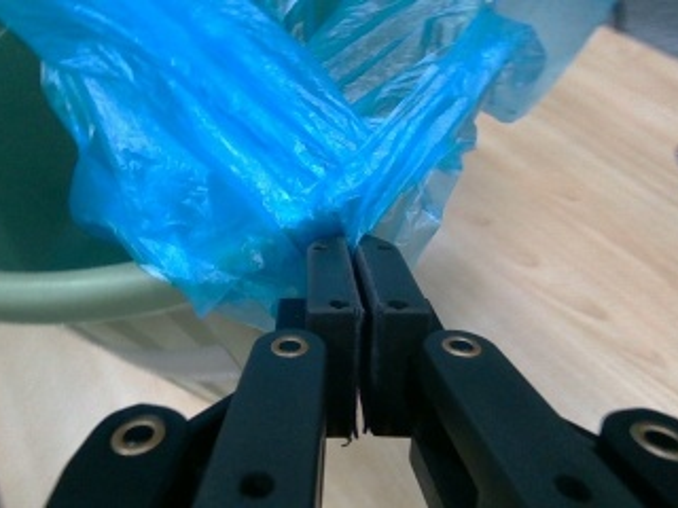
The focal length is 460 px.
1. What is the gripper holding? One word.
Bag
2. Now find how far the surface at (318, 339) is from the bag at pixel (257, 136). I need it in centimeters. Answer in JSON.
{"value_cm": 6.8}
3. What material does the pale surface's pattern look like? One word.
Wood
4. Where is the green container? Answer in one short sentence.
It is on a light brown surface with a grain pattern.
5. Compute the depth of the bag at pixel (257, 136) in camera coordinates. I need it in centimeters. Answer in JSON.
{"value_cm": 12.0}
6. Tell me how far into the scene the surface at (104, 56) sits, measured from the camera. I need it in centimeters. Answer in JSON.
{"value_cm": 12.5}
